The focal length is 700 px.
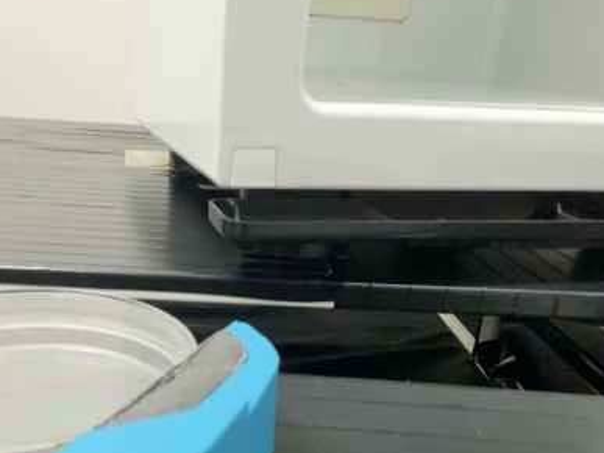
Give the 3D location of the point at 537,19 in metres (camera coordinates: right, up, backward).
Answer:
(0.173, 0.153, -0.561)

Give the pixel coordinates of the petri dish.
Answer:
(8, 378)

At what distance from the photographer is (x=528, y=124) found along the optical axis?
32.4 cm

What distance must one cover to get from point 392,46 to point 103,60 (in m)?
0.355

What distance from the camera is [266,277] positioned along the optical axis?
0.316 m

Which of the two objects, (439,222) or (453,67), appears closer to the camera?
(439,222)

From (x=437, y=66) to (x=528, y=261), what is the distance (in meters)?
0.268

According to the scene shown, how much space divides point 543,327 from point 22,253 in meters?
0.366

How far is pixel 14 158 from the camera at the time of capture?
1.861 feet

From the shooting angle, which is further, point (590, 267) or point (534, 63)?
point (534, 63)

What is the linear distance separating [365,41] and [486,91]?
101mm

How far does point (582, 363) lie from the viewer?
1.488ft

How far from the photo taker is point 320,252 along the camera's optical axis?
0.338 metres

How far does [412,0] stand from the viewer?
1.880 ft

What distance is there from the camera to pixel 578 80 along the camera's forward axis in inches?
20.58

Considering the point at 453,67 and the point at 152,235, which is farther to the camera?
the point at 453,67

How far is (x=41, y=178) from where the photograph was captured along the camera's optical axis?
0.499 m

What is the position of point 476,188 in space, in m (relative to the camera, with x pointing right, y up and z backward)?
(0.077, 0.017, -0.326)
